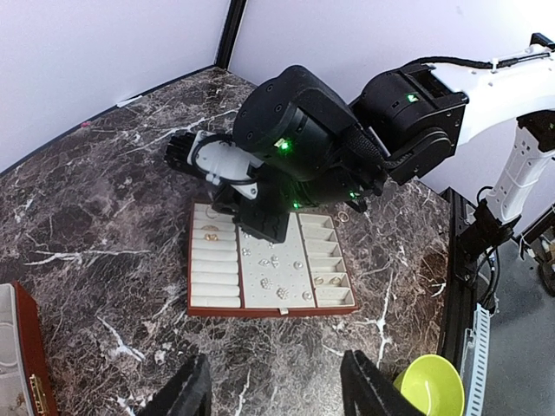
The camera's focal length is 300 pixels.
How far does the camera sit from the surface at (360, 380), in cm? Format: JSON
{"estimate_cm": 7.1}
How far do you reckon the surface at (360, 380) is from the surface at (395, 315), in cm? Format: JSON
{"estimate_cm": 37.5}
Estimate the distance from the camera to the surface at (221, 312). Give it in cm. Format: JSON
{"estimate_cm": 31.6}
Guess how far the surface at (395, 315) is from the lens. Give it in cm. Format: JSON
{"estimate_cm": 39.3}
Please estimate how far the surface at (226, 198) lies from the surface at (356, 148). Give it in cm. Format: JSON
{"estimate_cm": 14.6}
